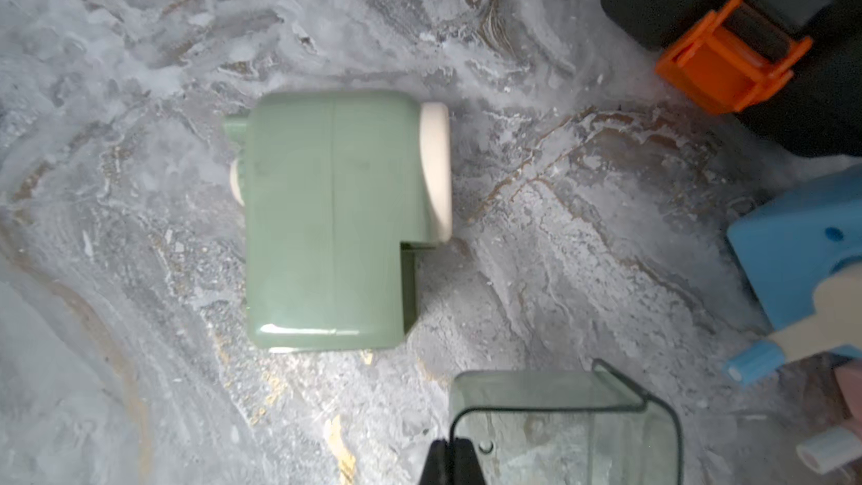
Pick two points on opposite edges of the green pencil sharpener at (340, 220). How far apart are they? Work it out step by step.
Actual span ≈ 6.2 cm
Endpoints: (246, 224), (451, 216)
Apparent span = √((451 − 246)² + (224 − 216)²) = 205 px
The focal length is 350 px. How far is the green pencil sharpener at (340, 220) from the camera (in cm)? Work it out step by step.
Depth = focal length × actual span / apparent span = 350 × 6.2 / 205 = 10.6 cm
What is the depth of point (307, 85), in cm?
16.0
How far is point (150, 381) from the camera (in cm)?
15.4
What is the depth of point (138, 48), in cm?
15.8
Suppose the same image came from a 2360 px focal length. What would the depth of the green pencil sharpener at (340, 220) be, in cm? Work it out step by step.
Depth = focal length × actual span / apparent span = 2360 × 6.2 / 205 = 71.4 cm
